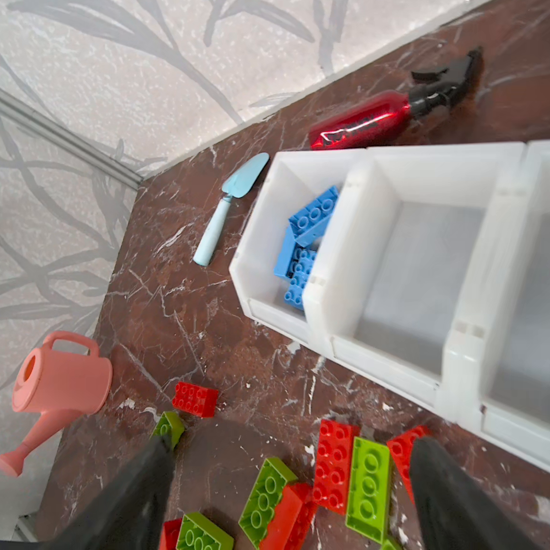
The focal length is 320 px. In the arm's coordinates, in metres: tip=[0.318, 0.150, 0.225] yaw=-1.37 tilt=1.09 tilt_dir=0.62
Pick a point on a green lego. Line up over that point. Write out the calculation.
Green lego: at (372, 463)
Going straight down, the gripper lands at: (453, 446)
Error right in the image ≈ -0.066 m
Error up in the image ≈ -0.012 m
Image right, in the arm's axes = (cos(yaw), sin(yaw)) = (cos(-1.37), sin(-1.37)) = (0.199, -0.980)
Image up, in the arm's axes = (-sin(yaw), cos(yaw)) = (0.980, 0.199)
Move = error right * image right + error up * image up = -0.066 * (0.199, -0.980) + (-0.012) * (0.980, 0.199) = (-0.025, 0.062) m
Target = tip + move = (0.318, 0.150) + (-0.025, 0.062) = (0.293, 0.212) m
Length of the move = sqrt((-0.025)^2 + 0.062^2) = 0.067 m
Lined up already (within 0.02 m)? 0.067 >= 0.02, so no
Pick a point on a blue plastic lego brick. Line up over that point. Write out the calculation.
Blue plastic lego brick: at (289, 247)
Going straight down, the gripper lands at: (453, 446)
Error right in the image ≈ -0.126 m
Error up in the image ≈ 0.193 m
Image right, in the arm's axes = (cos(yaw), sin(yaw)) = (cos(-1.37), sin(-1.37)) = (0.199, -0.980)
Image up, in the arm's axes = (-sin(yaw), cos(yaw)) = (0.980, 0.199)
Move = error right * image right + error up * image up = -0.126 * (0.199, -0.980) + 0.193 * (0.980, 0.199) = (0.164, 0.162) m
Target = tip + move = (0.318, 0.150) + (0.164, 0.162) = (0.482, 0.312) m
Length of the move = sqrt(0.164^2 + 0.162^2) = 0.231 m
Lined up already (within 0.02 m)? 0.231 >= 0.02, so no
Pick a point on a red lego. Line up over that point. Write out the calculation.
Red lego: at (337, 436)
Going straight down, the gripper lands at: (453, 446)
Error right in the image ≈ -0.088 m
Error up in the image ≈ 0.008 m
Image right, in the arm's axes = (cos(yaw), sin(yaw)) = (cos(-1.37), sin(-1.37)) = (0.199, -0.980)
Image up, in the arm's axes = (-sin(yaw), cos(yaw)) = (0.980, 0.199)
Move = error right * image right + error up * image up = -0.088 * (0.199, -0.980) + 0.008 * (0.980, 0.199) = (-0.010, 0.088) m
Target = tip + move = (0.318, 0.150) + (-0.010, 0.088) = (0.308, 0.238) m
Length of the move = sqrt((-0.010)^2 + 0.088^2) = 0.089 m
Lined up already (within 0.02 m)? 0.089 >= 0.02, so no
